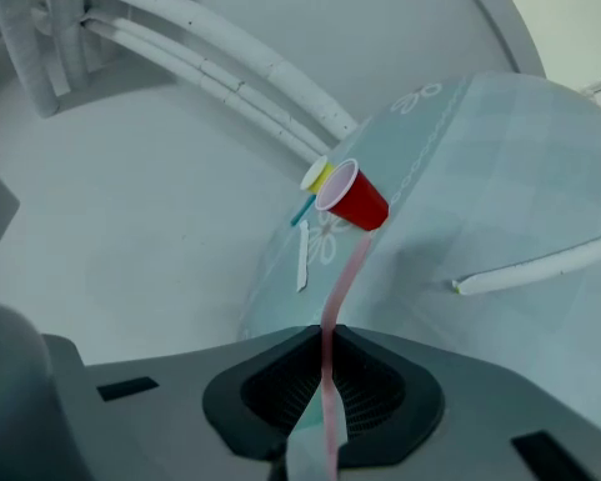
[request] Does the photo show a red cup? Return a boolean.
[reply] true
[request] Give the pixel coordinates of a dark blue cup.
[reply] I can't spot any dark blue cup.
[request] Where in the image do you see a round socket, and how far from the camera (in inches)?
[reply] I can't see the round socket here.
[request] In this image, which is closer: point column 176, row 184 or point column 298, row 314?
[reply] Point column 298, row 314 sits closer.
